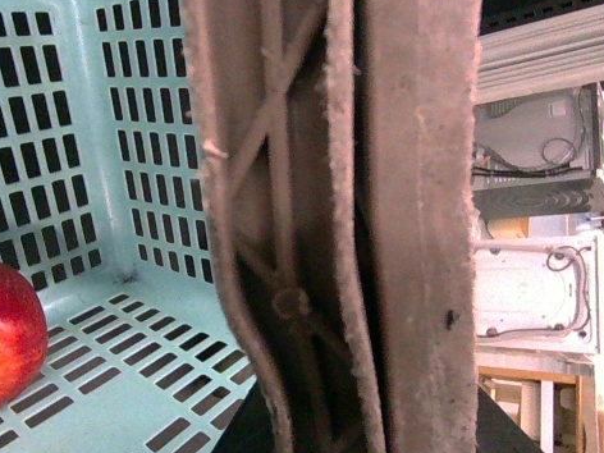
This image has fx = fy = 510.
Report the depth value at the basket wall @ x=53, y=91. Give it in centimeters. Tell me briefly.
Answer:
Roughly 31.3 cm.
